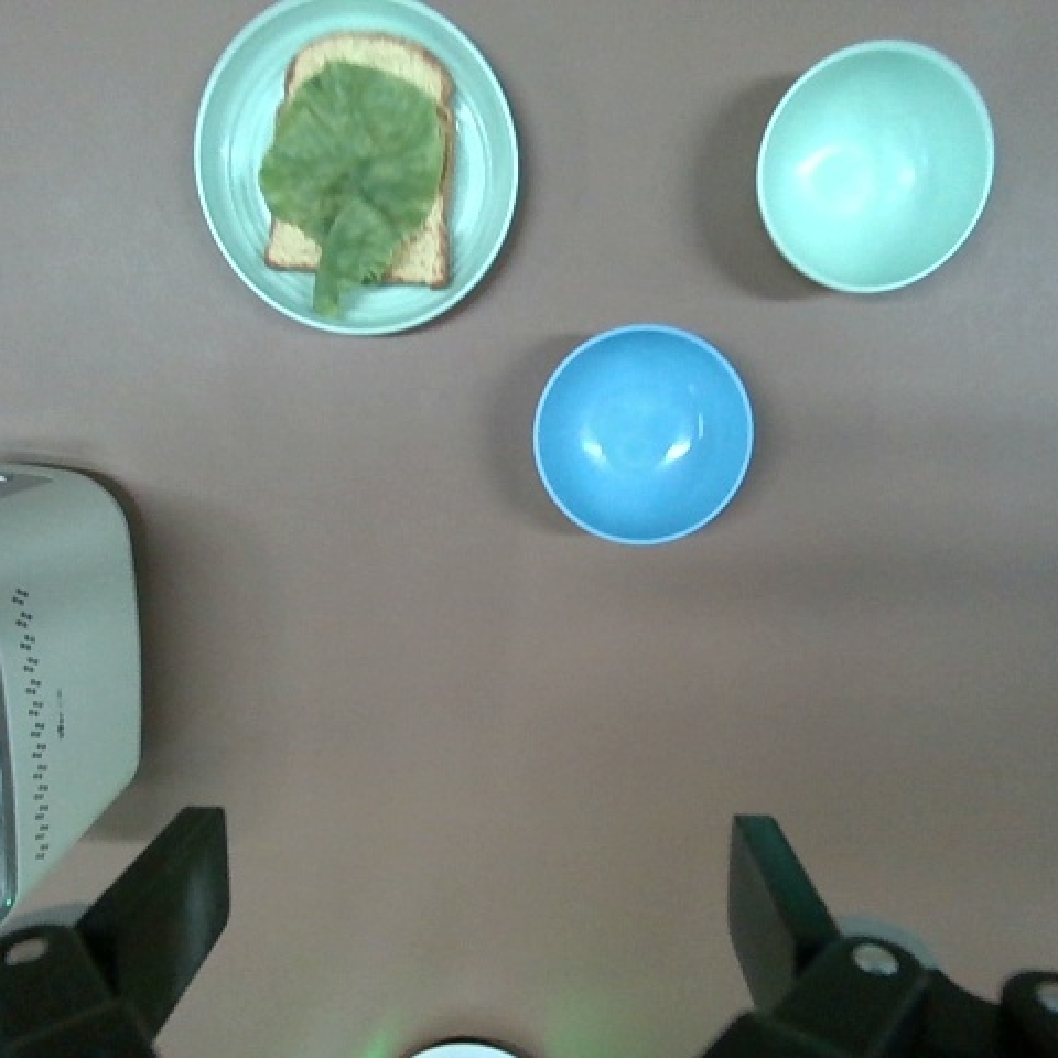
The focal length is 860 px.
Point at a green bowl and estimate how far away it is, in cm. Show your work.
Position in the image: (876, 155)
Edges: (759, 166), (992, 166)
Size in the image = 992 − 759 = 233 px
True size ≈ 13.4 cm
Distance from the camera = focal length × true size ÷ size in the image = 860 × 13.4 ÷ 233 = 49.5 cm
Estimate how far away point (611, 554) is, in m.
0.60
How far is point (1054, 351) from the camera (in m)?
0.56
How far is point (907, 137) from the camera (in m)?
0.52
